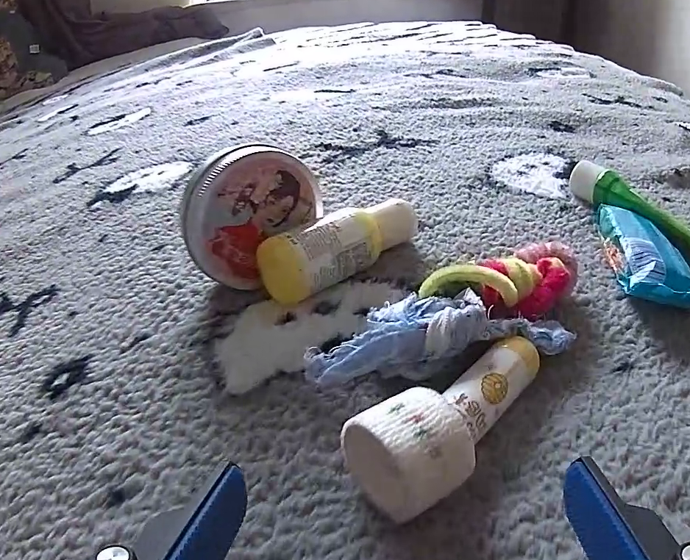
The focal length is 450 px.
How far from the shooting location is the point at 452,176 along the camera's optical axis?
0.981 feet

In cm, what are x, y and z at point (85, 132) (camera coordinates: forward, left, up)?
(50.7, 34.5, 20.3)

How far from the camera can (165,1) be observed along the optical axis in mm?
1294

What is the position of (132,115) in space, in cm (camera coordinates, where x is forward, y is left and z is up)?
(52.6, 28.4, 22.3)

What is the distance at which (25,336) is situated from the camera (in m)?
0.21

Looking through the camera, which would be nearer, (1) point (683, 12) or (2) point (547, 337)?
(2) point (547, 337)

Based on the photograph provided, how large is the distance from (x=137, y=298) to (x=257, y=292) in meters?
0.07

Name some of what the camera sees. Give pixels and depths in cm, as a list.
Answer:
- small yellow bottle (335, 248): 19.9 cm
- round tin (250, 212): 20.2 cm
- grey fleece blanket (40, 429): 15.7 cm
- frayed blue rag (430, 340): 15.3 cm
- white-capped bottle (438, 425): 11.8 cm

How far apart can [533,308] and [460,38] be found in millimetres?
906

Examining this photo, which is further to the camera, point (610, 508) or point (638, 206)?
point (638, 206)

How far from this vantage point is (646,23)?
1.17m

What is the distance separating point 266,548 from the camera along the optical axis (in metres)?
0.12

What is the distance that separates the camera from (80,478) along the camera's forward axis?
138 millimetres

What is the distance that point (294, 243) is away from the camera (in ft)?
0.63

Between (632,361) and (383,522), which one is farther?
(632,361)

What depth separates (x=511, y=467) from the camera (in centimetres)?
13.1

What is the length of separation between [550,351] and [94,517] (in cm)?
18.4

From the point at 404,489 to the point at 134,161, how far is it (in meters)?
0.39
